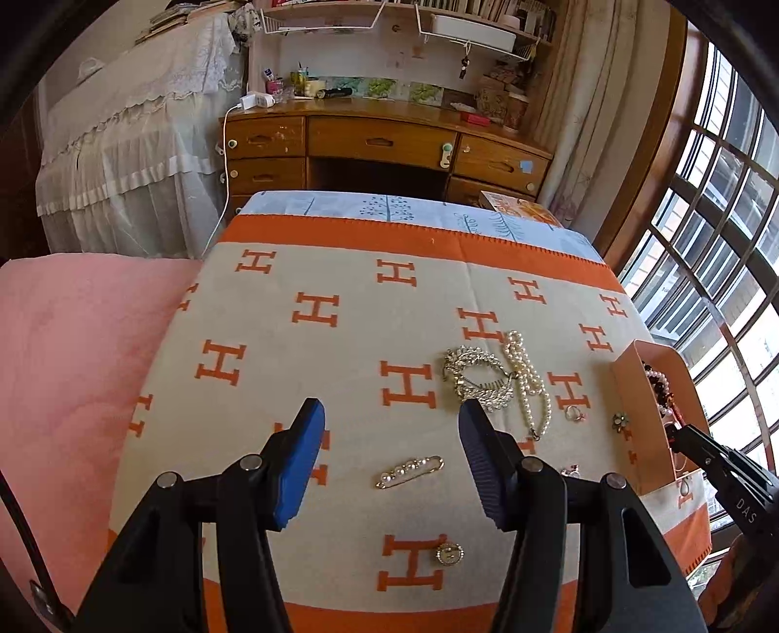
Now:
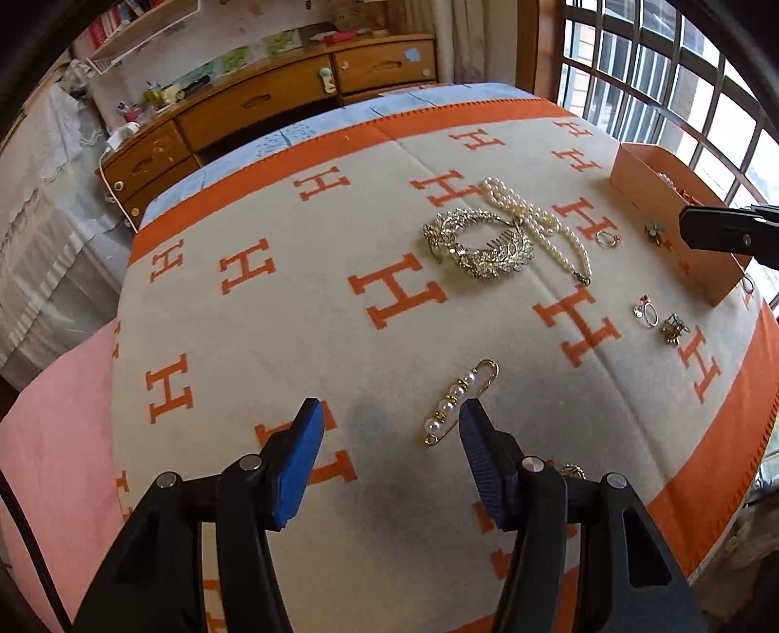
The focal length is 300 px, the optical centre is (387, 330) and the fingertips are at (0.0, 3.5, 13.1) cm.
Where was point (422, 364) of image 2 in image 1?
[398, 439]
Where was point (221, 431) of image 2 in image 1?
[247, 417]
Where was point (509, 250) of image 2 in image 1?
[492, 394]
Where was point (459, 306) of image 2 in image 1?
[440, 415]
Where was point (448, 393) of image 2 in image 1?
[405, 464]
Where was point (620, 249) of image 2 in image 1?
[581, 424]
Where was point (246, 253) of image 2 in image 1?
[320, 300]
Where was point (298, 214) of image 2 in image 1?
[369, 291]
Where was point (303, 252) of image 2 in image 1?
[360, 325]
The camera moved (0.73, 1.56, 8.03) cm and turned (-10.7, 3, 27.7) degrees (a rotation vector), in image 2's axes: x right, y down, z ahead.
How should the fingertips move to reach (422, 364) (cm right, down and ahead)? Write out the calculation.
Match in image 1: (398, 439)
Lens distortion: small
Corrected for the turn = (398, 439) rotated by (10.7, -3, -27.7) degrees = (417, 368)
Shift in x = 417 - 422 = -5 px, too small to triangulate
Depth ≈ 15.6 cm
Right of the camera = (x - centre x) · depth / focal length = (422 - 387) · 15.6 / 300 = 1.8 cm
Down from the camera = (y - centre y) · depth / focal length = (364 - 330) · 15.6 / 300 = 1.8 cm
Offset = (right, down, depth) - fingertips = (1.8, 1.8, 15.6) - (0.0, 3.5, 13.1) = (1.8, -1.7, 2.5) cm
Between the fingers? no
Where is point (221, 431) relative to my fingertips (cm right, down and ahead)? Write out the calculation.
Match in image 1: (247, 417)
Lens distortion: too large to triangulate
Depth ≈ 14.9 cm
Right of the camera ≈ -9.7 cm
Down from the camera ≈ 5.9 cm
Offset = (right, down, depth) - fingertips = (-9.7, 5.9, 14.9) - (0.0, 3.5, 13.1) = (-9.7, 2.4, 1.8) cm
Between the fingers? no
